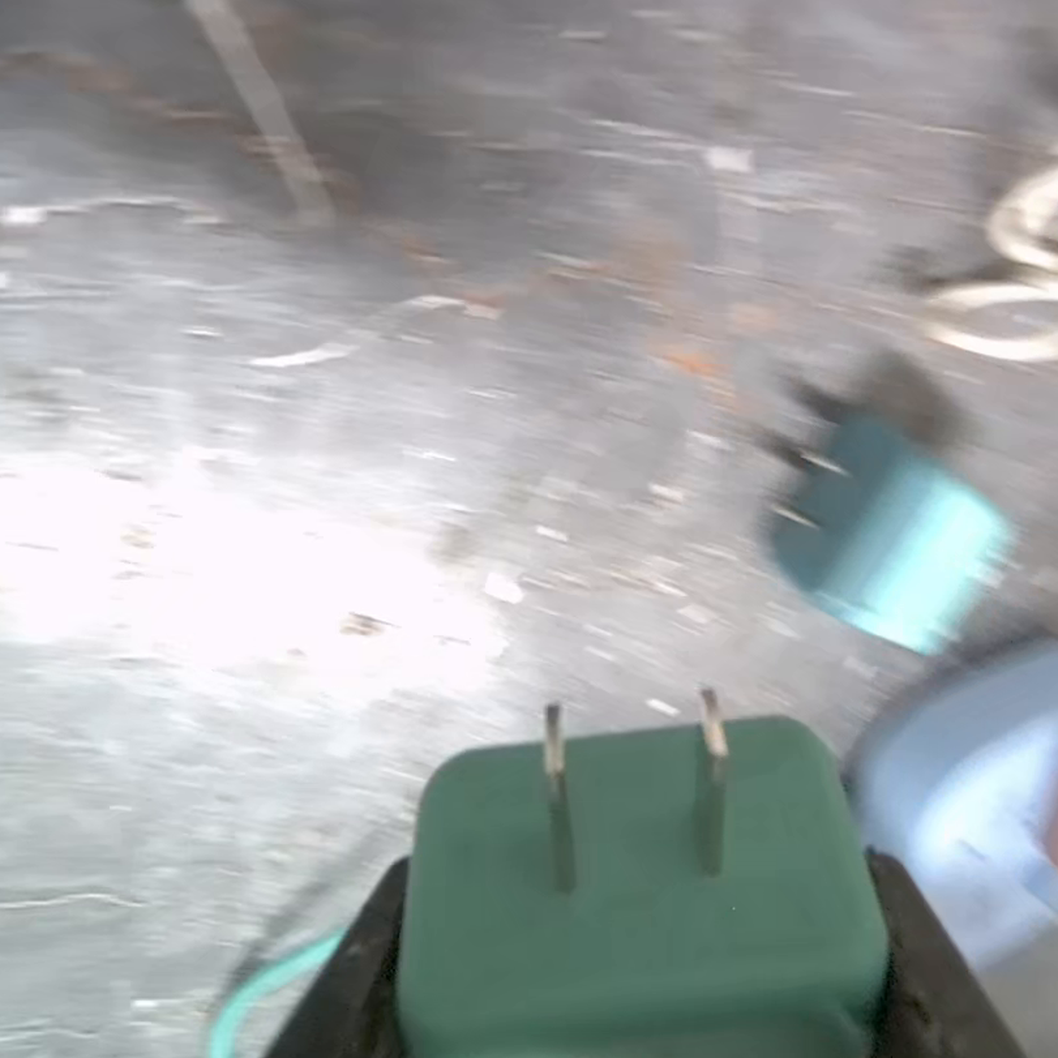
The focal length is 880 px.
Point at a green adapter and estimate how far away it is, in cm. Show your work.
Position in the image: (639, 928)
Endpoints: (398, 977), (886, 969)
Size in pixels = √((886 − 398)² + (977 − 969)²) = 488 px
Physical size ≈ 3.9 cm
Distance = focal length × physical size / size in pixels = 880 × 3.9 / 488 = 7.0 cm
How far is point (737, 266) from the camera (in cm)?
18.2
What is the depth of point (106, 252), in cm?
12.9
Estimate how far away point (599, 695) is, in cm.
21.0
